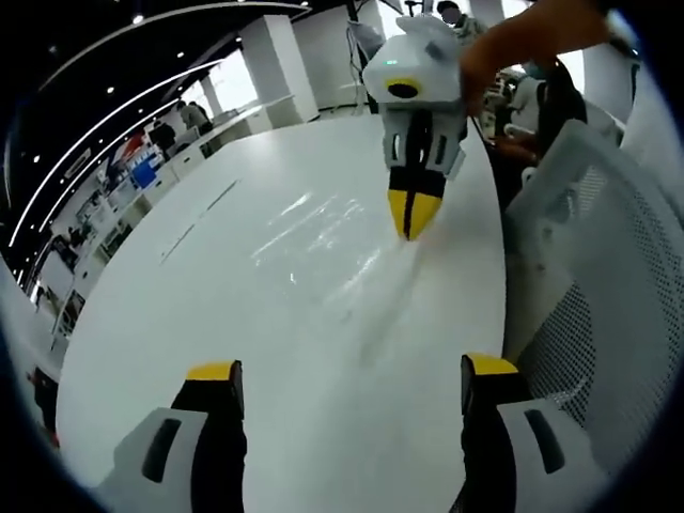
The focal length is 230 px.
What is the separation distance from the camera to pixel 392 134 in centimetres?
18.8

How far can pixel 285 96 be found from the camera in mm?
3045

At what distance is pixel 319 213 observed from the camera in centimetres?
33.0

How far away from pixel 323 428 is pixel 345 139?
0.589 m

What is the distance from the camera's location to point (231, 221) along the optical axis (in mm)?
383

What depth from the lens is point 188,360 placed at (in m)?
0.205

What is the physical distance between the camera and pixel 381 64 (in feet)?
0.380

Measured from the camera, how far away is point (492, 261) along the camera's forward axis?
209mm

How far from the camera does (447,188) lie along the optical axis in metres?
0.306

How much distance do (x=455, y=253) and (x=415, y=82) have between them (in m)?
0.176

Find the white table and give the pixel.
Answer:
[160,353]

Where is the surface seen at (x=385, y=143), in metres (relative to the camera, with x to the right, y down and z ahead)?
(0.035, -0.110, 0.197)

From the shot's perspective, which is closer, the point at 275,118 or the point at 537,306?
the point at 537,306

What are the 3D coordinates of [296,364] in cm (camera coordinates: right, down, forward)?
(-4.7, 9.8, 18.6)

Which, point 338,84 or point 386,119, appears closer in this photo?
point 386,119

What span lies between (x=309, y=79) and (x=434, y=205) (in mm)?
4908

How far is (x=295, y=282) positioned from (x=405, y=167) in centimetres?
16.9

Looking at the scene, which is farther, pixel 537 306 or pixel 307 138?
pixel 307 138
